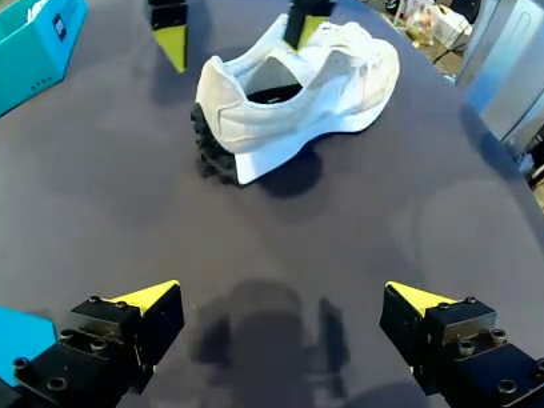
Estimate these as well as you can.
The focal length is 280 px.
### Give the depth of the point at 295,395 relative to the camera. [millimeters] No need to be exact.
The depth is 203 mm.

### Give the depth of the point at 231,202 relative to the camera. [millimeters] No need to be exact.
The depth is 282 mm.

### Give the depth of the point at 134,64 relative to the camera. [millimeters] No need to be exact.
The depth is 383 mm.

